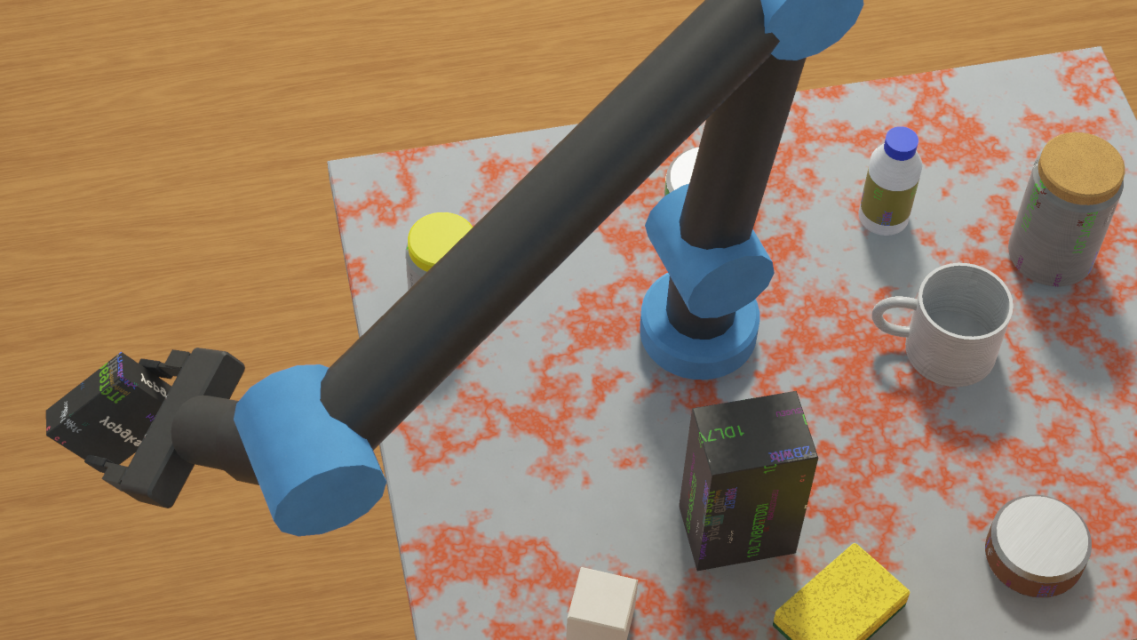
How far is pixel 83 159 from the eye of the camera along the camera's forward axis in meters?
3.003

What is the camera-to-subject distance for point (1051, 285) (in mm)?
1923

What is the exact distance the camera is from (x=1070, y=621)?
1730 mm

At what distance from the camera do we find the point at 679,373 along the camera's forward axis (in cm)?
185.5

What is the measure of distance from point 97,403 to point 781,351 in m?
0.628

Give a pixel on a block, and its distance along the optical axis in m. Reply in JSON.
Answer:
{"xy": [601, 606], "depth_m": 1.674}

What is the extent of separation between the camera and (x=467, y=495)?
1.787 metres

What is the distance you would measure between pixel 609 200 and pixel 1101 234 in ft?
1.982

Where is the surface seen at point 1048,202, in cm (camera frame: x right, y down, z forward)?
(43.0, -10.5, 184.0)

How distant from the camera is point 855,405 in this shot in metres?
1.849

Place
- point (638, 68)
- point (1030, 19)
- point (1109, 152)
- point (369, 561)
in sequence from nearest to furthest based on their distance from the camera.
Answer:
point (638, 68)
point (1109, 152)
point (369, 561)
point (1030, 19)

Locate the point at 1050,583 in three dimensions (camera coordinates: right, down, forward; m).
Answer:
(0.402, 0.220, 1.717)

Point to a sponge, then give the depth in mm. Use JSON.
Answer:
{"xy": [843, 601], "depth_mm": 1709}

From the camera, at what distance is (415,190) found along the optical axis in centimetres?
197.9

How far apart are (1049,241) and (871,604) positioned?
0.397m

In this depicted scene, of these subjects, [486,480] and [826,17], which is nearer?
[826,17]

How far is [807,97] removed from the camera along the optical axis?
2058mm

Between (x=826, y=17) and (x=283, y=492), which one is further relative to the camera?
(x=826, y=17)

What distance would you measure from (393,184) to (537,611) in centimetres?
47.6
